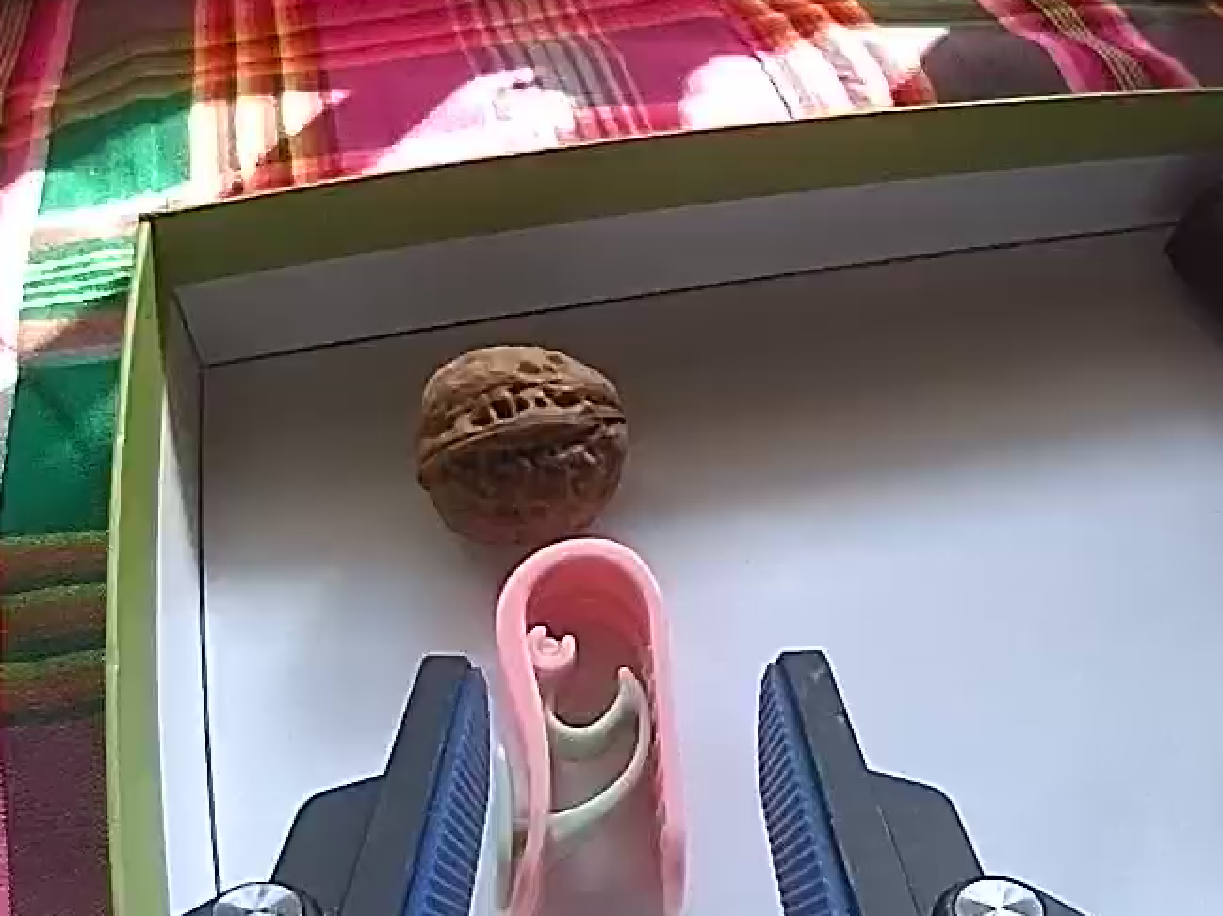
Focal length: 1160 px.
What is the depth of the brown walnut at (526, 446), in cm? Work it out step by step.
Actual span ≈ 2.9 cm
Edge pixels: (417, 446), (626, 446)
Span in pixels = 626 − 417 = 209 px
Depth = focal length × actual span ÷ span in pixels = 1160 × 2.9 ÷ 209 = 16.1 cm
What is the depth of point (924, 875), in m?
0.082
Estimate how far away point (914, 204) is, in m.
0.197
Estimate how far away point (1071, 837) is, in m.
0.141
